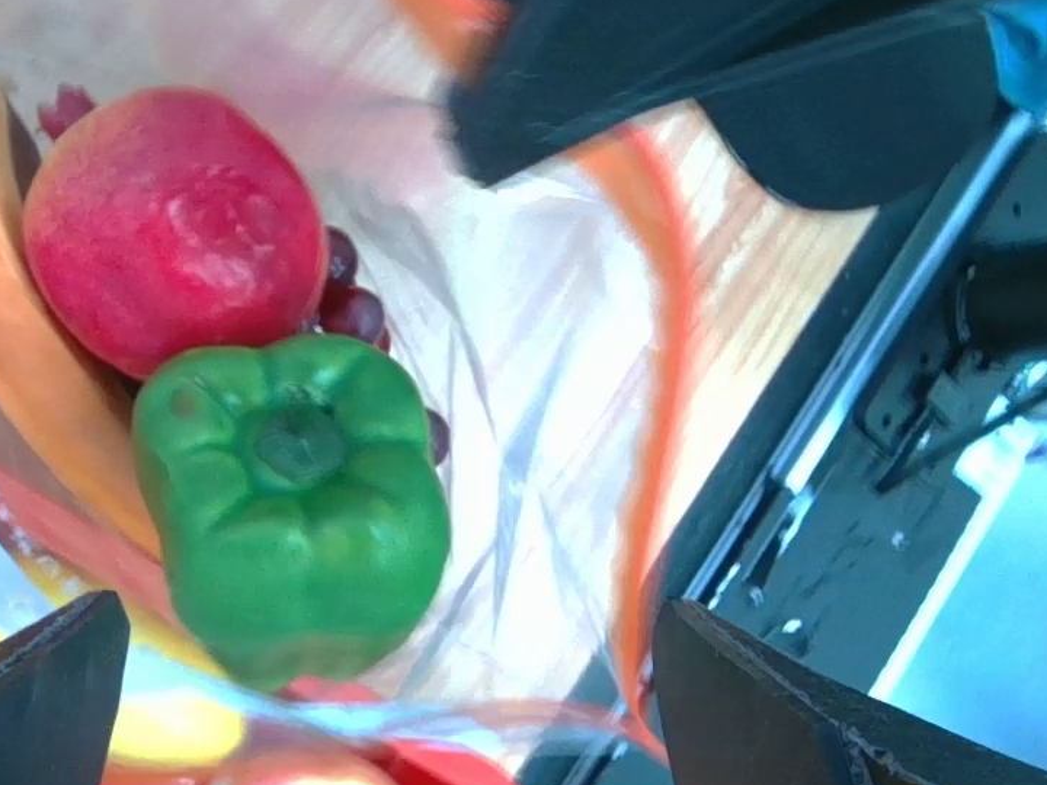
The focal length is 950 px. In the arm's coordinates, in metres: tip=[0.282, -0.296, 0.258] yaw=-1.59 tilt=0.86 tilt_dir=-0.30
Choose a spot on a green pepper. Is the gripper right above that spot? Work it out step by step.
Green pepper: pixel (291, 503)
Going straight down, the gripper lands at: (314, 575)
Error right in the image ≈ -0.004 m
Error up in the image ≈ 0.015 m
Image right, in the arm's axes = (cos(yaw), sin(yaw)) = (cos(-1.59), sin(-1.59)) = (-0.019, -1.000)
Image up, in the arm's axes = (-sin(yaw), cos(yaw)) = (1.000, -0.019)
Move = error right × image right + error up × image up = -0.004 × (-0.019, -1.000) + 0.015 × (1.000, -0.019) = (0.015, 0.004) m
Goal = tip + move = (0.282, -0.296) + (0.015, 0.004) = (0.297, -0.292) m
Distance to move = √(0.015² + 0.004²) = 0.016 m
Lined up (within 0.02 m)? 0.016 < 0.02, so yes
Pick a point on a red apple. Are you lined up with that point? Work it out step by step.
Red apple: pixel (170, 230)
Going straight down, the gripper lands at: (314, 575)
Error right in the image ≈ -0.027 m
Error up in the image ≈ 0.075 m
Image right, in the arm's axes = (cos(yaw), sin(yaw)) = (cos(-1.59), sin(-1.59)) = (-0.019, -1.000)
Image up, in the arm's axes = (-sin(yaw), cos(yaw)) = (1.000, -0.019)
Move = error right × image right + error up × image up = -0.027 × (-0.019, -1.000) + 0.075 × (1.000, -0.019) = (0.076, 0.026) m
Goal = tip + move = (0.282, -0.296) + (0.076, 0.026) = (0.358, -0.270) m
Distance to move = √(0.076² + 0.026²) = 0.080 m
Lined up (within 0.02 m)? 0.080 ≥ 0.02, so no
